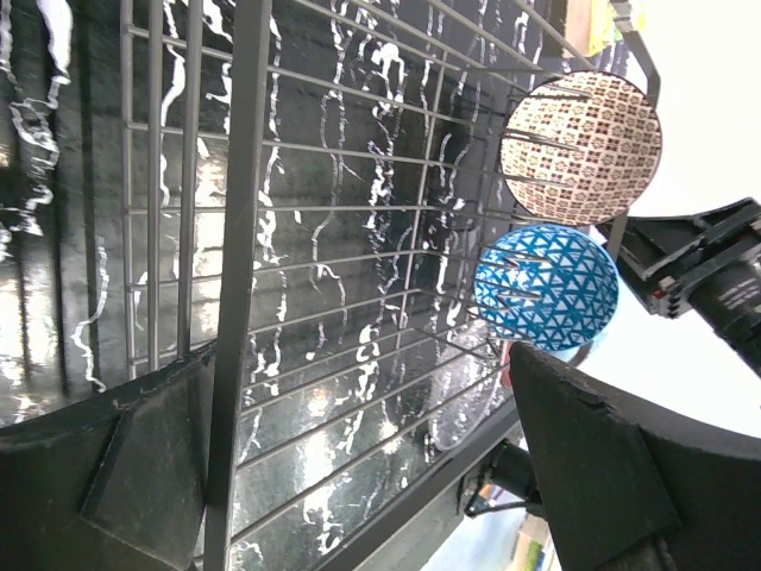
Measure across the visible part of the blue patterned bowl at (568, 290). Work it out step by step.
Real size: about 10.6 cm
Opposite edges: (480, 266), (616, 306)
Size in the image = sqrt((616 - 480)^2 + (306 - 266)^2) = 142 px
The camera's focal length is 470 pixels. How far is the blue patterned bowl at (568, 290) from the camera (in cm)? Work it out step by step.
Depth = focal length * real size / size in the image = 470 * 10.6 / 142 = 35.1 cm
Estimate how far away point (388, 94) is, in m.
0.295
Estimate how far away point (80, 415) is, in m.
0.082
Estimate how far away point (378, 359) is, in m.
0.364
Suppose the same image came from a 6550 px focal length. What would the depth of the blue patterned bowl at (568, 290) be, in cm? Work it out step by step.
Depth = focal length * real size / size in the image = 6550 * 10.6 / 142 = 488.9 cm
